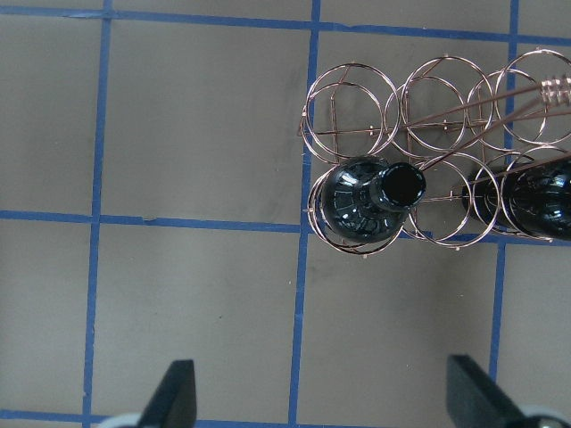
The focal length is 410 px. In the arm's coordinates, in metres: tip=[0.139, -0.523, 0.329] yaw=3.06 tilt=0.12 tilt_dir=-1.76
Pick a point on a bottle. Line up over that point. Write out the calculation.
Bottle: pixel (373, 216)
Going straight down, the gripper lands at: (295, 271)
Offset right in the image ≈ 0.055 m
Offset up in the image ≈ 0.061 m
Image right, in the arm's axes = (cos(yaw), sin(yaw)) = (cos(3.06), sin(3.06)) = (-0.997, 0.082)
Image up, in the arm's axes = (-sin(yaw), cos(yaw)) = (-0.082, -0.997)
Move = offset right * image right + offset up * image up = 0.055 * (-0.997, 0.082) + 0.061 * (-0.082, -0.997) = (-0.060, -0.056) m
New position = tip + move = (0.139, -0.523) + (-0.060, -0.056) = (0.079, -0.579) m
Length of the move = sqrt((-0.060)^2 + (-0.056)^2) = 0.082 m
Lined up already (within 0.02 m)? 0.082 >= 0.02, so no
